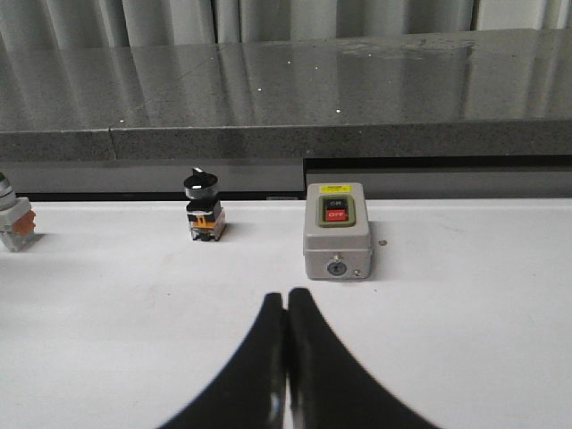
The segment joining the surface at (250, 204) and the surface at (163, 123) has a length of 13.9 cm.
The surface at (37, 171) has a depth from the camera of 55.9 cm.
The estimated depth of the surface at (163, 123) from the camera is 51.5 cm.
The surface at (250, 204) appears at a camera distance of 53.3 cm.
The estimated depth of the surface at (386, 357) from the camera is 31.8 cm.
